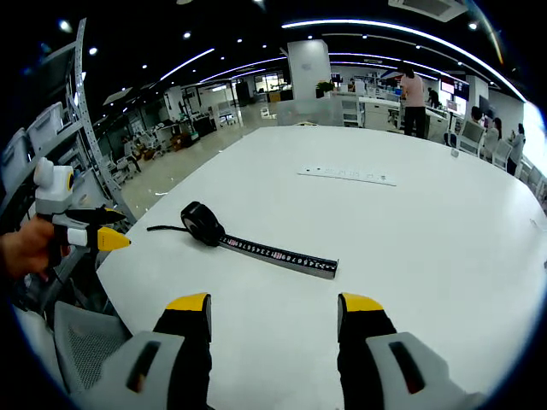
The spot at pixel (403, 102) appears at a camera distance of 7 feet.
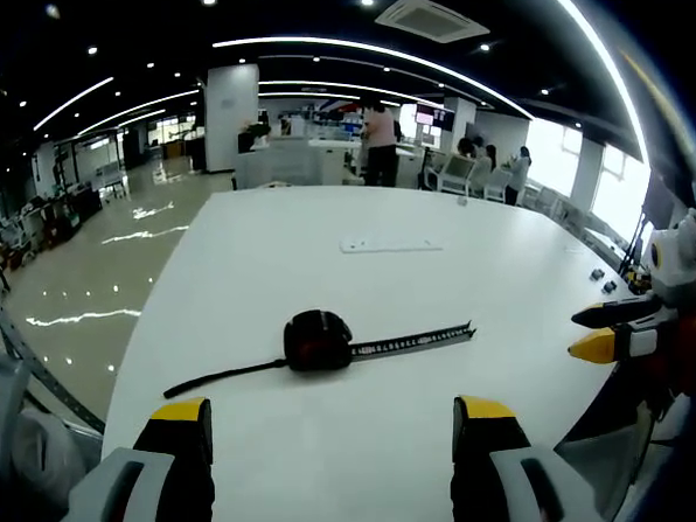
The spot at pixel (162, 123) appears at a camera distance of 14 feet.
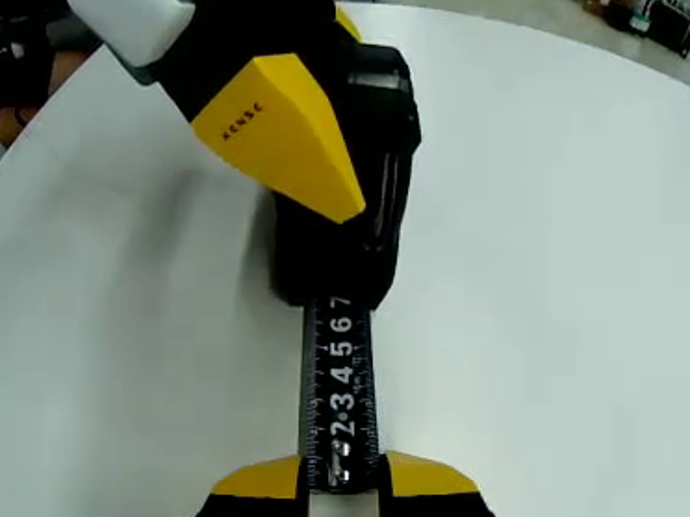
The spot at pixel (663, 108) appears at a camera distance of 1 foot.
